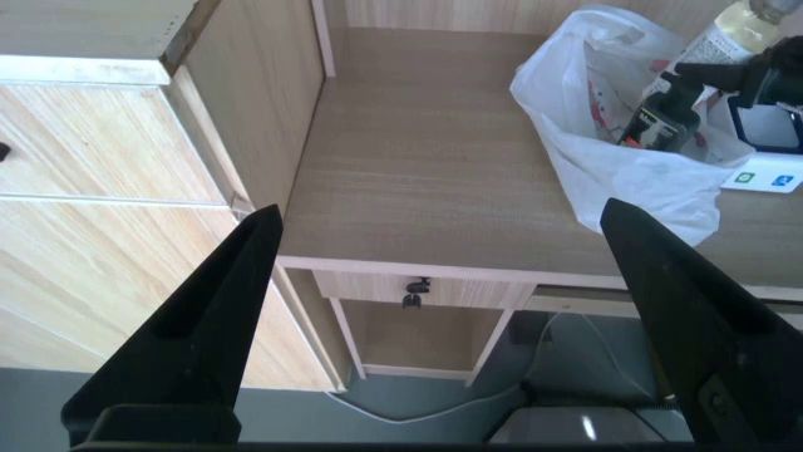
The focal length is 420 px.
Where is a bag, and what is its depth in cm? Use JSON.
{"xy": [584, 77], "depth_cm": 57.4}
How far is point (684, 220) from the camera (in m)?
0.434
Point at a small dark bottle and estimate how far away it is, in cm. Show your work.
Location: (665, 123)
Endpoints: (643, 102), (692, 135)
Apparent span = √((692 − 643)² + (135 − 102)²) = 59 px
Physical span ≈ 6.5 cm
Distance from the camera = focal length × physical span ÷ apparent span = 420 × 6.5 ÷ 59 = 46.3 cm
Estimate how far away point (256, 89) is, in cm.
39.6
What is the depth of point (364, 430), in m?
1.005
